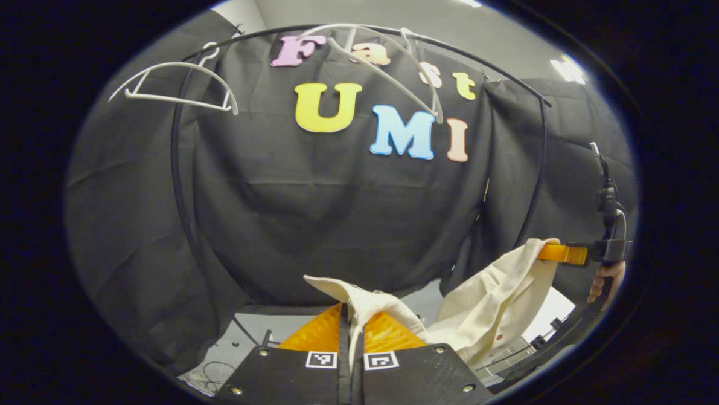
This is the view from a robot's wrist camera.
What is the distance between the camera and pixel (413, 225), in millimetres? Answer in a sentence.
Pixel (413, 225) lies at roughly 1051mm from the camera.
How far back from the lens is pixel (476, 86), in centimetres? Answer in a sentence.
Along the camera's viewing axis, pixel (476, 86) is 79.7cm out.
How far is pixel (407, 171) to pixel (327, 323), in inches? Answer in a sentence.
Measured in 3D, the distance from pixel (407, 171) to pixel (327, 323) is 36.9in.
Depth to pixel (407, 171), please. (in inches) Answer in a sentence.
Pixel (407, 171) lies at roughly 37.7in from the camera.
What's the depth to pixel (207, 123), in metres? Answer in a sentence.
Along the camera's viewing axis, pixel (207, 123) is 0.635m out.
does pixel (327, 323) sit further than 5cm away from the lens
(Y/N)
Y
